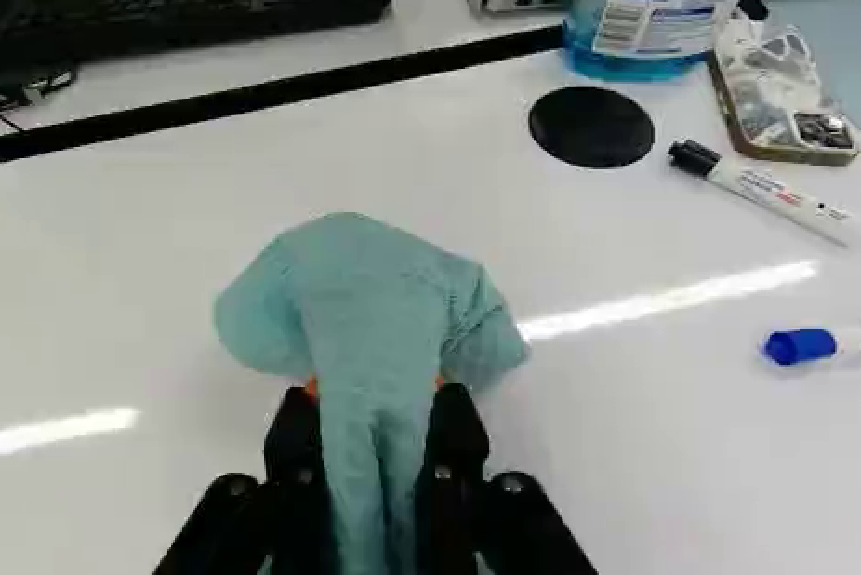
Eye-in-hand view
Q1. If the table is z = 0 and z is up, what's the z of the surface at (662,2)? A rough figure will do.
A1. 60 millimeters

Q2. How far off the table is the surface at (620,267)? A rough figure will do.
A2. 0 millimeters

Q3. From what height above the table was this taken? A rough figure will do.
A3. 233 millimeters

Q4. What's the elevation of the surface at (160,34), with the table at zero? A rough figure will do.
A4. 19 millimeters

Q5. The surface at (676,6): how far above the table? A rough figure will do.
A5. 57 millimeters

